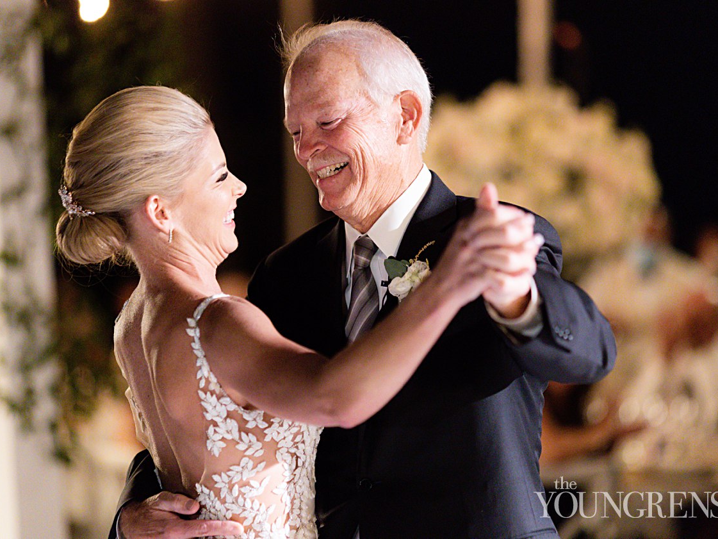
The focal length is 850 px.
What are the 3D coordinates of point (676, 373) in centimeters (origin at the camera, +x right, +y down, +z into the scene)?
(176, 58, 475)

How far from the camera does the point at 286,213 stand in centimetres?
603

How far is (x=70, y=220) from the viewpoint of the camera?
7.11 feet

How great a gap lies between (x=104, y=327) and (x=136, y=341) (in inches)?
114

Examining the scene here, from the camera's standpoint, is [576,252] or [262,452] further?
[576,252]

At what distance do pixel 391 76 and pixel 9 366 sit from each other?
2.89 meters

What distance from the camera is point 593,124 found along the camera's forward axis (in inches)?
197

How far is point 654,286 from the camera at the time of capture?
489 centimetres

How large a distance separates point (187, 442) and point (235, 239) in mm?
529

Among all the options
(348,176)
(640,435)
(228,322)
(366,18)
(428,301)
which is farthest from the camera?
(366,18)

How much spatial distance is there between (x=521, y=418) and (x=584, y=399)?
2867 millimetres

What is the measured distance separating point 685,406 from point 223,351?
11.8 feet

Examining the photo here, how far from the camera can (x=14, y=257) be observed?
14.2 ft

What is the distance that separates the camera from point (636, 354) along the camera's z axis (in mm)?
4810

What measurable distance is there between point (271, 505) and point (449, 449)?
46 centimetres

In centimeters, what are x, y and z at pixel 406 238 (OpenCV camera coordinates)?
(13, -8, 226)

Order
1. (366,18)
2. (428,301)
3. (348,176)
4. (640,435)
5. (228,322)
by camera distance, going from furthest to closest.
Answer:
1. (366,18)
2. (640,435)
3. (348,176)
4. (228,322)
5. (428,301)

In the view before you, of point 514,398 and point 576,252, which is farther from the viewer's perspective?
point 576,252

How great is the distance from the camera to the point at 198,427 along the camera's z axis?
78.7 inches

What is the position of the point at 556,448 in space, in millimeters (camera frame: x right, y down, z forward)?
(1126, 1021, 4884)

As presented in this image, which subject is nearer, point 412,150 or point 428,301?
point 428,301

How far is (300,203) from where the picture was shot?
6.04m

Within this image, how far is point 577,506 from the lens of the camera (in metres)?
5.02
